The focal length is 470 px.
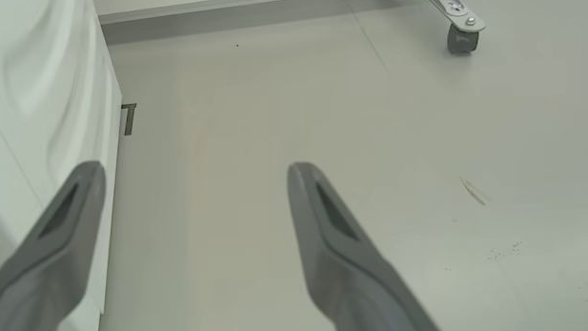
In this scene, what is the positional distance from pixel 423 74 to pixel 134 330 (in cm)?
57.7

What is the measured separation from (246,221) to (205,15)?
54.8 centimetres

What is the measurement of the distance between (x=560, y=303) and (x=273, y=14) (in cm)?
67.7

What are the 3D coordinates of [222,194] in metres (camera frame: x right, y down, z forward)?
(-0.095, 0.035, 0.610)

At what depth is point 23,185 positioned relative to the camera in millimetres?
300

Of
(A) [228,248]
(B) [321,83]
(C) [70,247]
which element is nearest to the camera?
(C) [70,247]

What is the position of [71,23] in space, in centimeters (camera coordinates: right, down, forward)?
(-25.0, -16.5, 48.9)

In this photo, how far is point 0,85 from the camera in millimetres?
283

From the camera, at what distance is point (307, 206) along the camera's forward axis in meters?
0.103

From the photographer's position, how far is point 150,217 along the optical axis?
0.576 metres

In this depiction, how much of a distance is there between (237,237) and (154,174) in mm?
164

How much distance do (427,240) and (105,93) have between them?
1.481 feet

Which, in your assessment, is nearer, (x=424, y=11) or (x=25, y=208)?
(x=25, y=208)

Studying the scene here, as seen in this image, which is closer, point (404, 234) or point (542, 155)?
point (404, 234)

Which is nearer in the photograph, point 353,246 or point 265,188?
point 353,246

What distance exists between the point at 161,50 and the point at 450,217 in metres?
0.580

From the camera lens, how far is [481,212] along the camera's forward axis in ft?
1.966

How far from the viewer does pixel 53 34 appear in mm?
414

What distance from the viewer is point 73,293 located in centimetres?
8.0

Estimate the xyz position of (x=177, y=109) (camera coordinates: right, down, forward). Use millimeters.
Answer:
(-189, -94, 736)

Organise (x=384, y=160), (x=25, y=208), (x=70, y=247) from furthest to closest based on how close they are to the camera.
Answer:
(x=384, y=160), (x=25, y=208), (x=70, y=247)

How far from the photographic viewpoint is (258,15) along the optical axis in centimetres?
94.4

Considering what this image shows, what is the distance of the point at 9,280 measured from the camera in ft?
0.221
